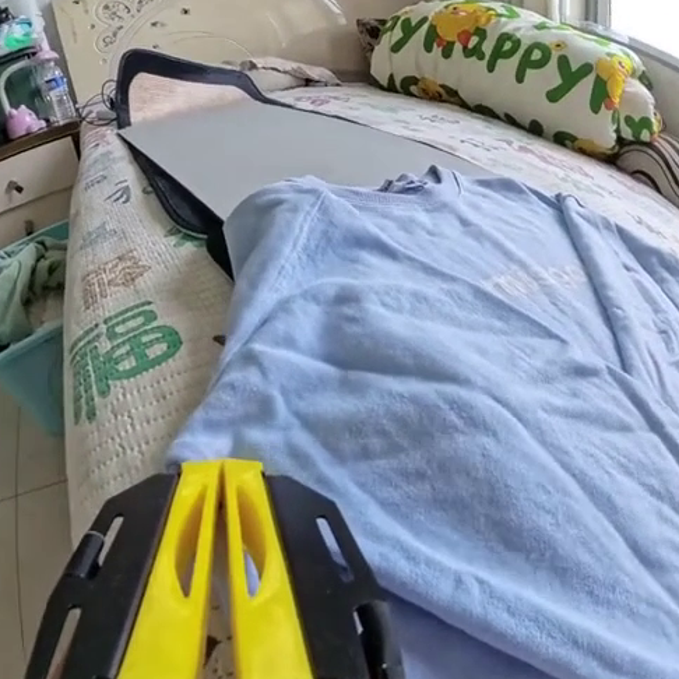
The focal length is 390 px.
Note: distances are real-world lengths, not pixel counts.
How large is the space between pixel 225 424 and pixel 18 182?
1.54 m

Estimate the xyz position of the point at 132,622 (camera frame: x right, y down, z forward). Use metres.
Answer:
(-0.036, 0.052, 0.052)

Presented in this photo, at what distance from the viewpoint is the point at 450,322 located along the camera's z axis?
254 mm

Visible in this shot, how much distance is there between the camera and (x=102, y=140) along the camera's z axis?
0.89 m

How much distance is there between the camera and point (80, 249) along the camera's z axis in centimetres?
43.0

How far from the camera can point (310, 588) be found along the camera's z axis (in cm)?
7.0

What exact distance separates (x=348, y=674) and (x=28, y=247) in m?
0.94

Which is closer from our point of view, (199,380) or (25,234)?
(199,380)

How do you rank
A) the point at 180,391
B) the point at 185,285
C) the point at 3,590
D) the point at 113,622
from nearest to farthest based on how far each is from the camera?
the point at 113,622
the point at 180,391
the point at 185,285
the point at 3,590

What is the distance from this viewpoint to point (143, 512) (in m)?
0.08

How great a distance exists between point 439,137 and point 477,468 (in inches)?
35.27

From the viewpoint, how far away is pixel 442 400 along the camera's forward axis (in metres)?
0.19

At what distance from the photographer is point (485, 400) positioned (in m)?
0.20

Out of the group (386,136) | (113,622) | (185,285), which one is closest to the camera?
(113,622)

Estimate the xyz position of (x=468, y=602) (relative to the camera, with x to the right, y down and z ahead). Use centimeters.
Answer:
(5.5, 9.1, 12.4)

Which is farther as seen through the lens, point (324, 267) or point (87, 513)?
point (324, 267)

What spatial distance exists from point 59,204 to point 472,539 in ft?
5.40

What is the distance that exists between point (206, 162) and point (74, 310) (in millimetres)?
348

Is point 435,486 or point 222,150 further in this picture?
point 222,150

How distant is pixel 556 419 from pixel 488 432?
0.06 metres

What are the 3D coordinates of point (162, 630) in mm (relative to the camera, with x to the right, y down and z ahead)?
(-30, 52, 52)

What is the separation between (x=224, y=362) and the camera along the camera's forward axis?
0.21 meters

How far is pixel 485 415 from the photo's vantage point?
19.1 cm
